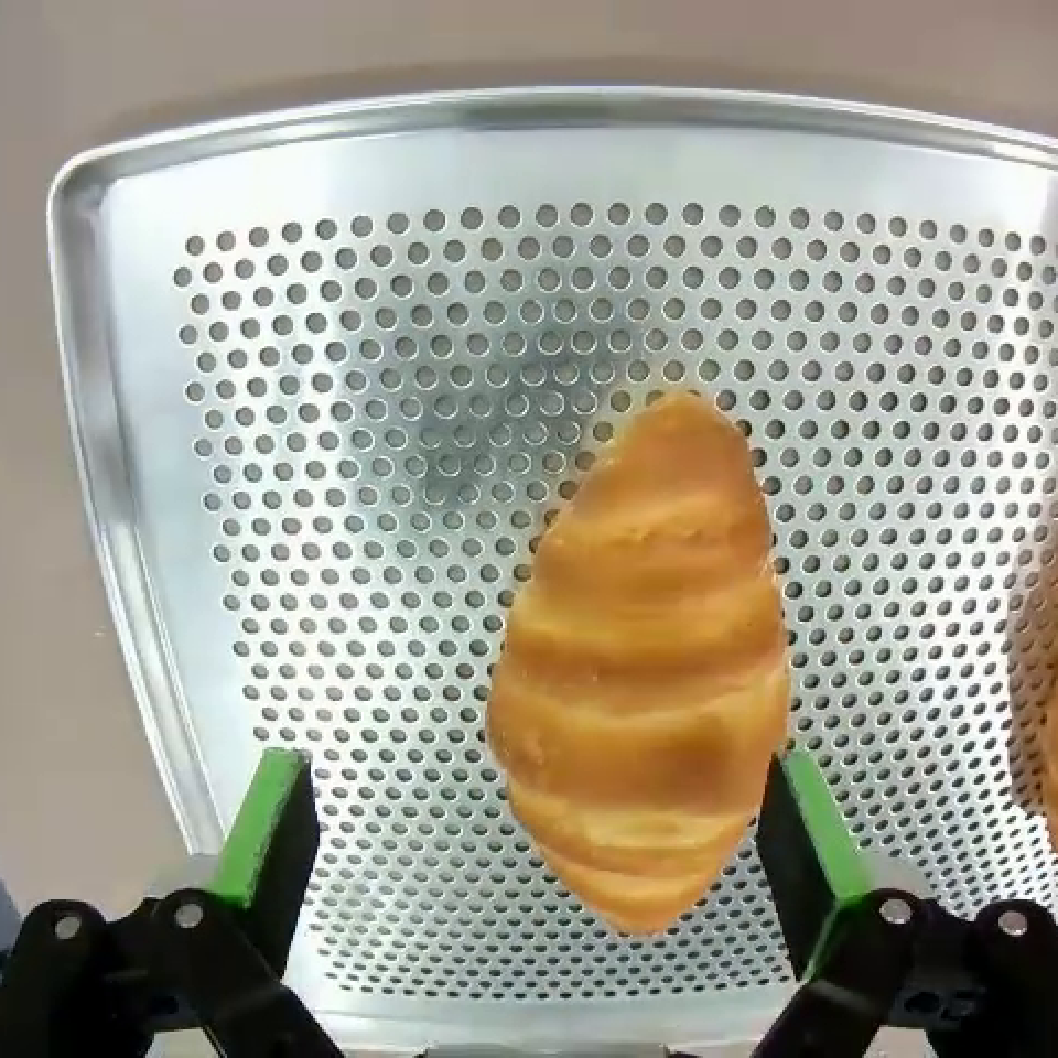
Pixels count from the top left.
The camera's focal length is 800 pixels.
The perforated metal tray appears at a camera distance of 174mm.
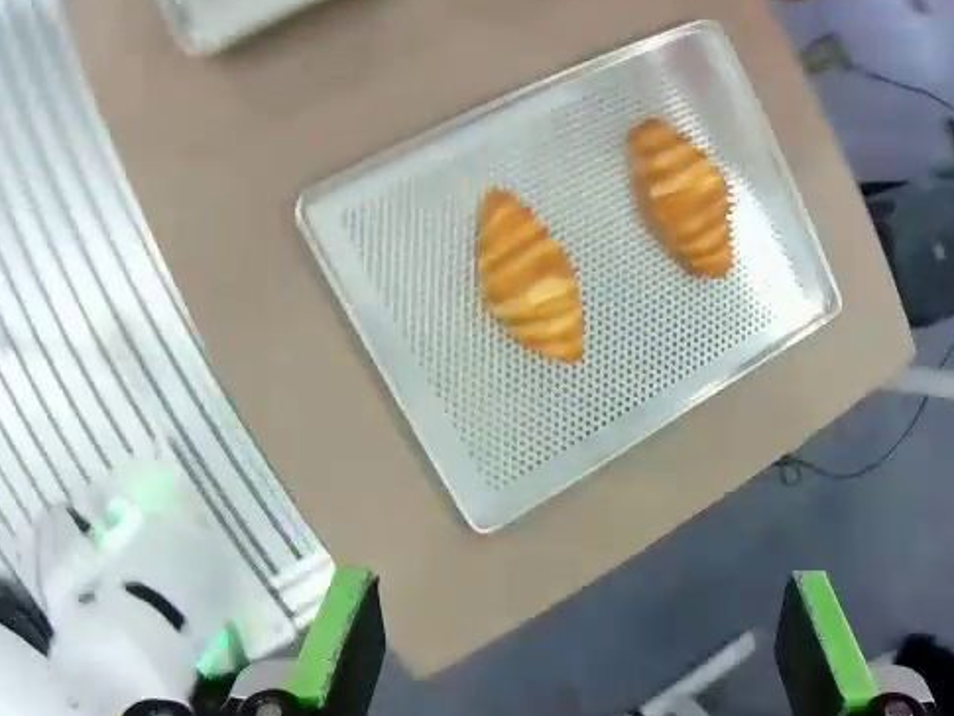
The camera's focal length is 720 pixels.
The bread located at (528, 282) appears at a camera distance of 524mm.
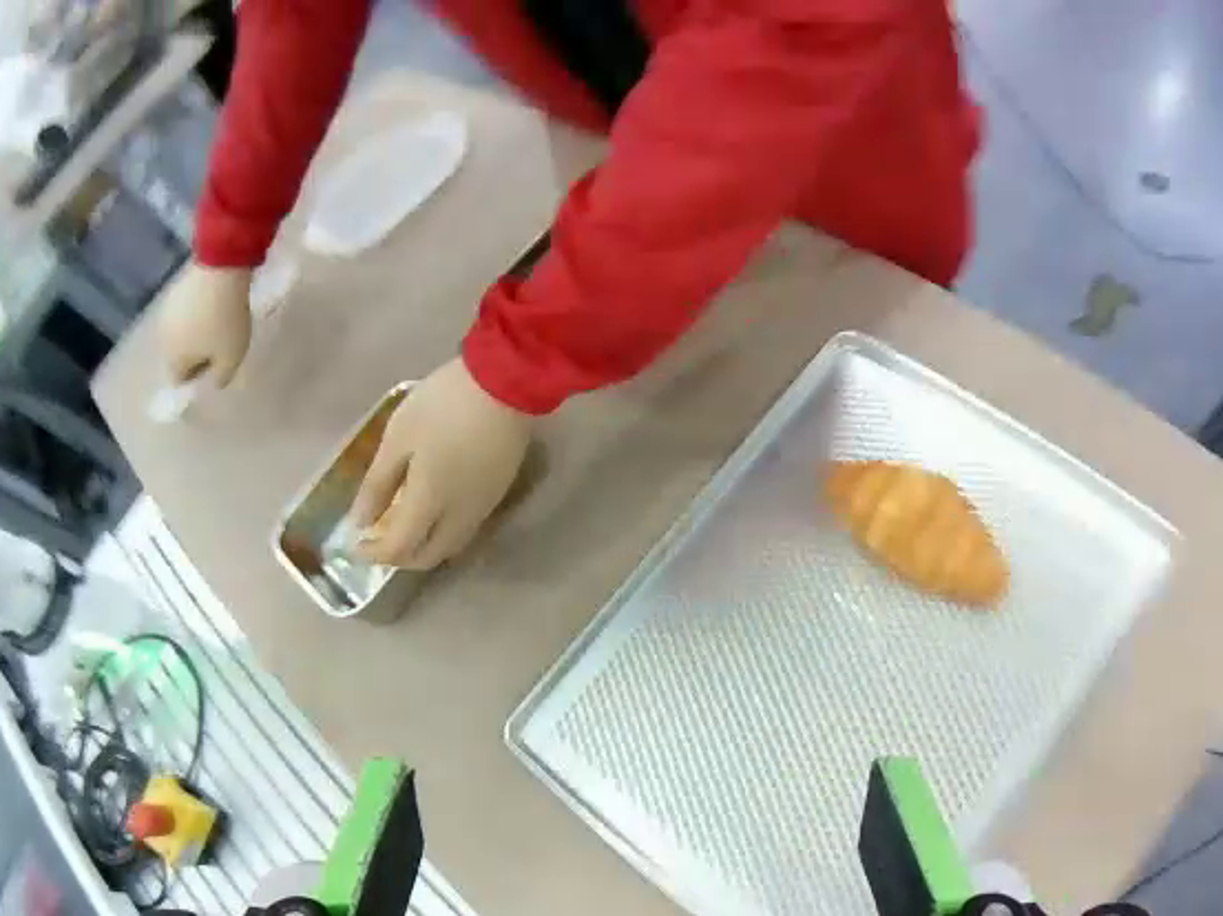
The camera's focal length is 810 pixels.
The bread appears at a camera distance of 500mm.
